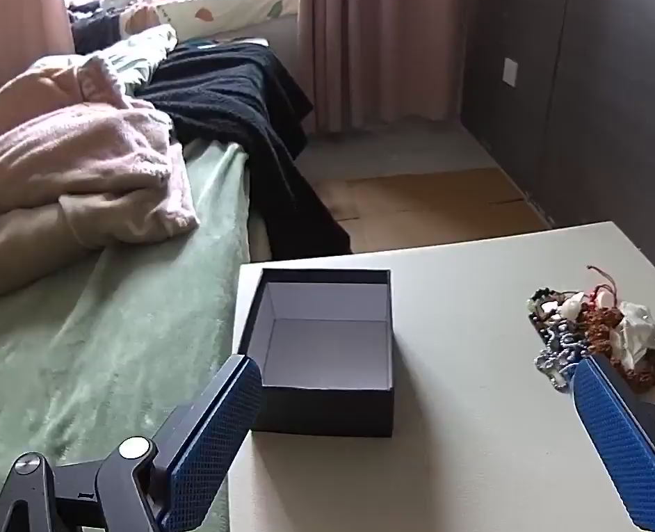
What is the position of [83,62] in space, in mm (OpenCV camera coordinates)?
(-429, -321, 576)

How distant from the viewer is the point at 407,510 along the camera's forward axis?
0.228 metres

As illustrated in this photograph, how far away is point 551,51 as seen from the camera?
94.0cm

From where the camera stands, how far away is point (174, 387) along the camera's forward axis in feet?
1.037

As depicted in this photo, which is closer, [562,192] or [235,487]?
[235,487]

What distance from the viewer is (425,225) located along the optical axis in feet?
3.839

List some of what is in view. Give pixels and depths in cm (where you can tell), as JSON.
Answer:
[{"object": "box", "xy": [329, 347], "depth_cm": 33.2}, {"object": "crumpled pink blanket", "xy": [30, 166]}, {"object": "white table", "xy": [482, 487], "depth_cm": 23.2}, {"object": "black throw", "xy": [245, 110], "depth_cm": 72.9}]

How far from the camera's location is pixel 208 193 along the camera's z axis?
0.548 metres

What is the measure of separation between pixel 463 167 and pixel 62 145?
1.274 meters

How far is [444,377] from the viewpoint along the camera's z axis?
0.995ft

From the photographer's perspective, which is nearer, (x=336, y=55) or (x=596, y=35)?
(x=596, y=35)

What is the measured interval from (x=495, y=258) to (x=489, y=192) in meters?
0.974

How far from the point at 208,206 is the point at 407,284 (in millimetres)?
280

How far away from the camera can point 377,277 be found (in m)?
0.318

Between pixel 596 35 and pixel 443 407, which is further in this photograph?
pixel 596 35

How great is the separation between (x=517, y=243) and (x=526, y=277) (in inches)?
2.06

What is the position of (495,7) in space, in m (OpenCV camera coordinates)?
(0.542, -0.894, 1.196)

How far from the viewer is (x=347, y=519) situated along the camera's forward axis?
227mm
